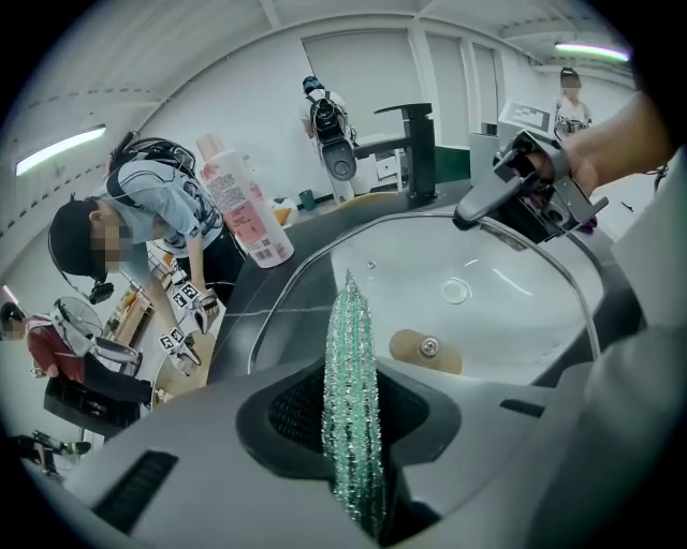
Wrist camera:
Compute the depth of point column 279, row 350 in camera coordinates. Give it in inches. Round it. I'd say 6 inches.
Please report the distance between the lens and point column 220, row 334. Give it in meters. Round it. 0.19 meters, roughly.
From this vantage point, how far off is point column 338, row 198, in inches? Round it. 84 inches.
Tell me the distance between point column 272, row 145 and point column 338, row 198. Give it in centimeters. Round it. I get 126 centimeters.
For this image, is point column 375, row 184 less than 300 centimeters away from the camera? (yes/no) yes
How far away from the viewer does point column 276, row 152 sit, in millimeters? I'd say 1895 millimeters.
